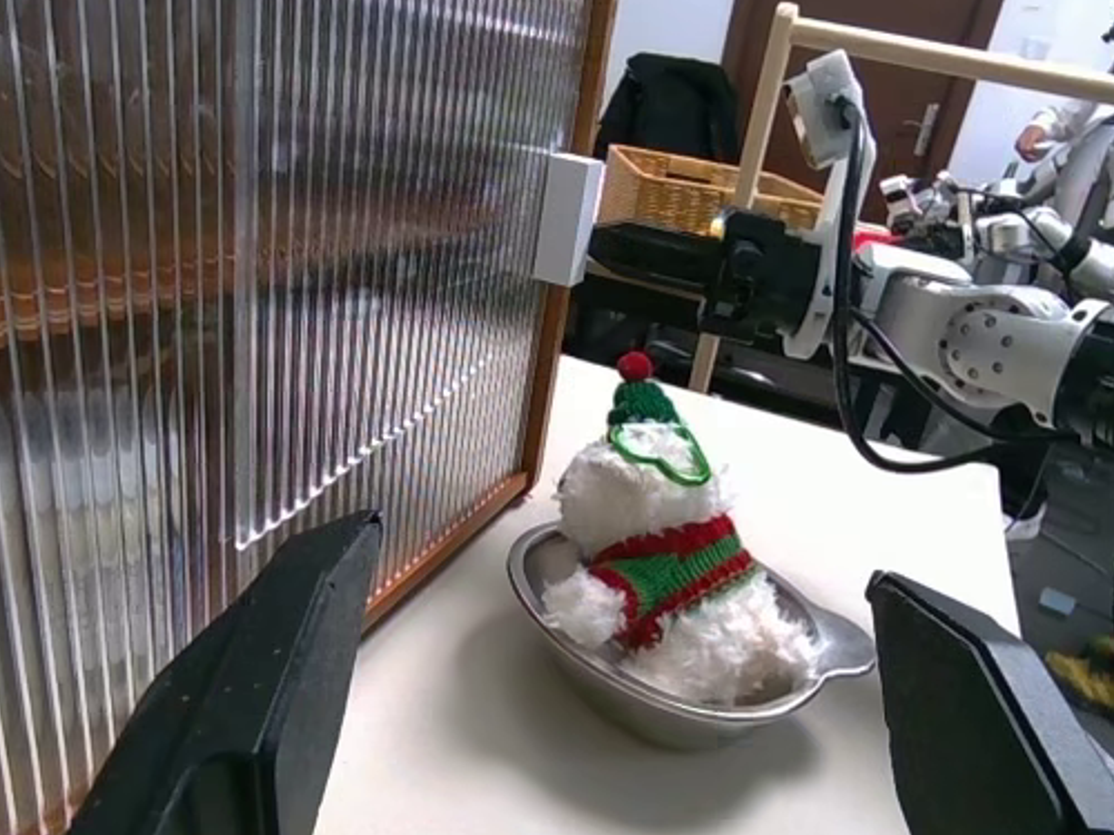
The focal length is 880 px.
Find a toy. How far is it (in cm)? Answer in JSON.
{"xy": [667, 588], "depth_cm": 34.3}
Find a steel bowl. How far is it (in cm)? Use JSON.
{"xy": [676, 722], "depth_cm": 31.6}
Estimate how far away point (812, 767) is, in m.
0.34
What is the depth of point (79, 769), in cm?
22.2
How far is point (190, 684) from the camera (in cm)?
7.1
